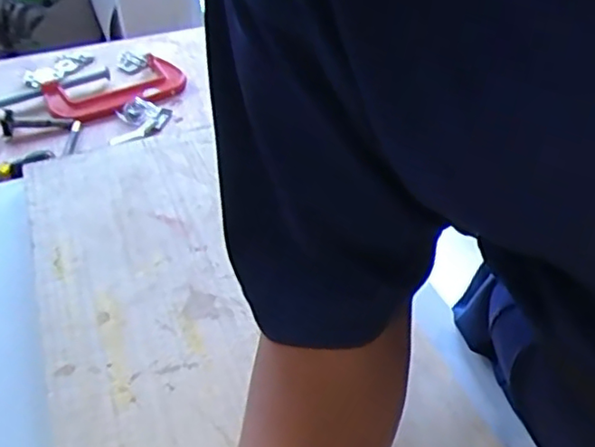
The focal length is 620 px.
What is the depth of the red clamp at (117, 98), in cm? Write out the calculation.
Edge pixels: (47, 107), (181, 71)
True size ≈ 17.8 cm
Size in pixels = √((181 - 47)² + (107 - 71)²) = 139 px
Depth = focal length · true size / size in pixels = 620 · 17.8 / 139 = 79.4 cm
